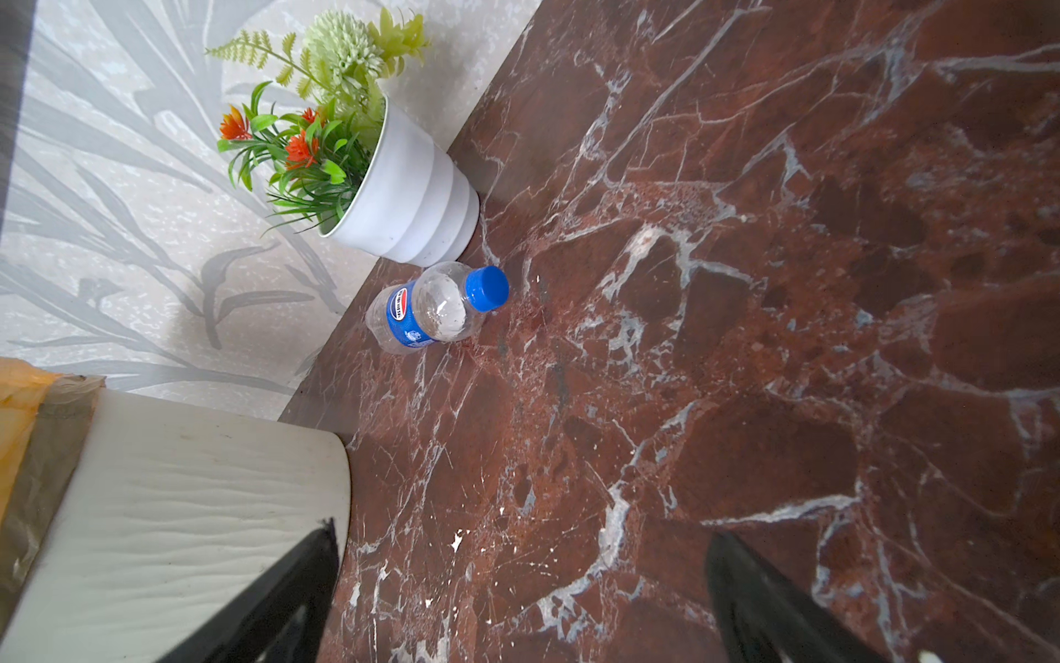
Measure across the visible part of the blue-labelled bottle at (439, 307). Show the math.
True span ≈ 5.7 cm
Opposite edges: (423, 273), (455, 340)
Span in pixels = √((455 - 423)² + (340 - 273)²) = 74 px
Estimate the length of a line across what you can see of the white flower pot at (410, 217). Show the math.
True span ≈ 11.0 cm
Opposite edges: (366, 172), (475, 224)
Span in pixels = √((475 - 366)² + (224 - 172)²) = 121 px
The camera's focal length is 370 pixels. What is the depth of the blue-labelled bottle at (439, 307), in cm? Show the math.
Depth = focal length × true span / span in pixels = 370 × 5.7 / 74 = 28.5 cm
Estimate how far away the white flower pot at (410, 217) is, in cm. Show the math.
Depth = focal length × true span / span in pixels = 370 × 11.0 / 121 = 33.6 cm
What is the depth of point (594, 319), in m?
0.243
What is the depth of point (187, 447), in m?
0.326
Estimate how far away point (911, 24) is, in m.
0.165
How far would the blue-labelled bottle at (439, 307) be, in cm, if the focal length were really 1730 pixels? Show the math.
Depth = focal length × true span / span in pixels = 1730 × 5.7 / 74 = 133.3 cm
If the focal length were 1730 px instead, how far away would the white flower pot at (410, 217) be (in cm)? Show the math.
Depth = focal length × true span / span in pixels = 1730 × 11.0 / 121 = 157.3 cm
